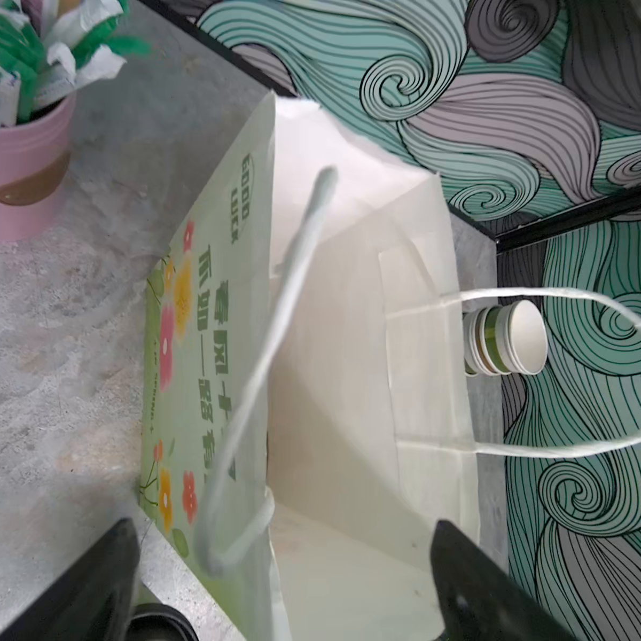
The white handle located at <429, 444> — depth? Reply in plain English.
Maybe 22.3 cm.
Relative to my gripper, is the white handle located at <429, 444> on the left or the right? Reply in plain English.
The white handle located at <429, 444>? right.
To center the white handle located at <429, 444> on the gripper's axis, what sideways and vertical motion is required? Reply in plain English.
Go 9.2 cm right and 7.1 cm down.
